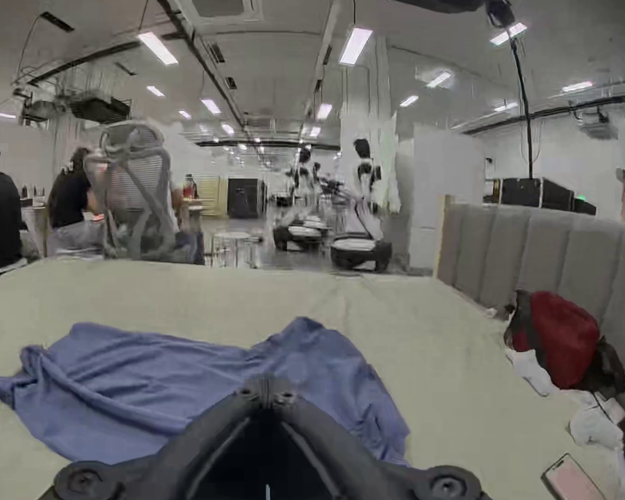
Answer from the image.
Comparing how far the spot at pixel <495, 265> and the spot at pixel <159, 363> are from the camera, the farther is the spot at pixel <495, 265>.
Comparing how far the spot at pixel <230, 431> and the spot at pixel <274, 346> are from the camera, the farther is the spot at pixel <274, 346>.
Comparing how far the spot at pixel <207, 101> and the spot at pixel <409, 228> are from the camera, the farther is the spot at pixel <207, 101>.
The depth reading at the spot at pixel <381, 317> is 682 millimetres.
